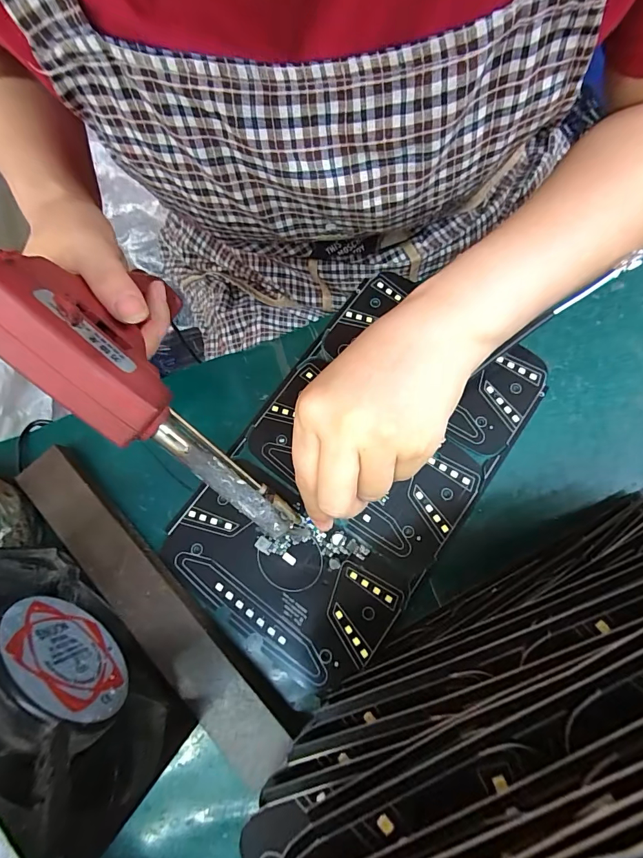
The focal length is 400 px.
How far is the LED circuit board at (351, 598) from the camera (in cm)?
24.0
